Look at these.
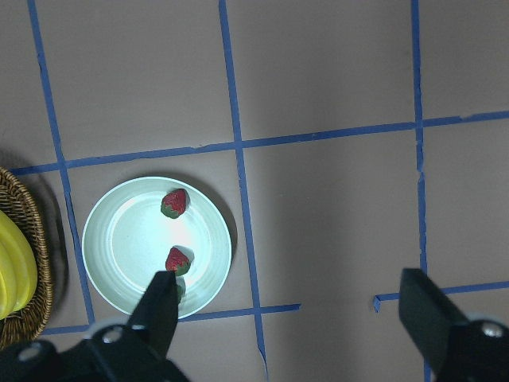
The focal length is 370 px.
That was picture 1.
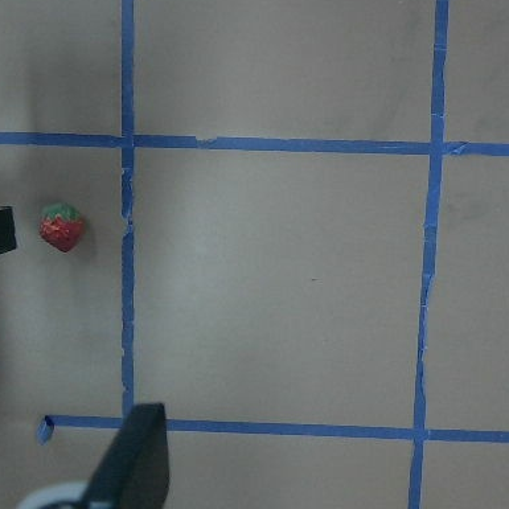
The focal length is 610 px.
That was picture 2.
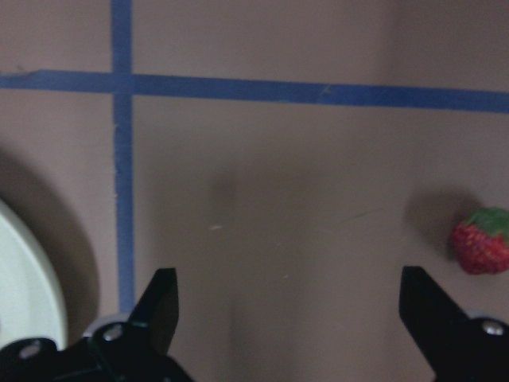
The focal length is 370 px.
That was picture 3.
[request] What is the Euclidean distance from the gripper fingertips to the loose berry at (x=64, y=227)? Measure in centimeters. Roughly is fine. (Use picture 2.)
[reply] Something like 36 cm.
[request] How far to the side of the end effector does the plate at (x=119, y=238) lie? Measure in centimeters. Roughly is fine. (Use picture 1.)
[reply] Roughly 21 cm left.
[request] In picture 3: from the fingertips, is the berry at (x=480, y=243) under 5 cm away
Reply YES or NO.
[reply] NO
